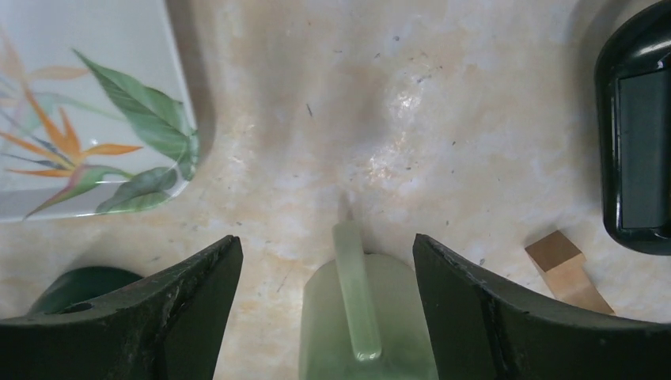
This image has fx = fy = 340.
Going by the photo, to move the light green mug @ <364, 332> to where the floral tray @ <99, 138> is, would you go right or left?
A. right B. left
B.
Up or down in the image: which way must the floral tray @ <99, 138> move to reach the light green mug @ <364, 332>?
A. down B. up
A.
